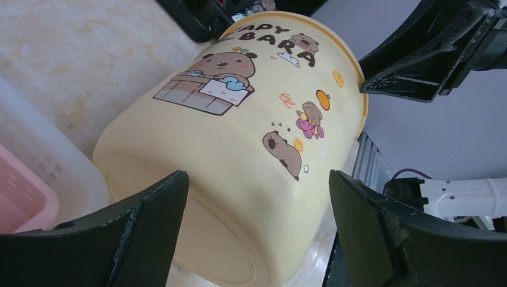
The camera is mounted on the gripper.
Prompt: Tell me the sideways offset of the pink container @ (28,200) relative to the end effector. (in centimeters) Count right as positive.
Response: -17.8

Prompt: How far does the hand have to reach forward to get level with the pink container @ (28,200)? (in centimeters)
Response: 1.3

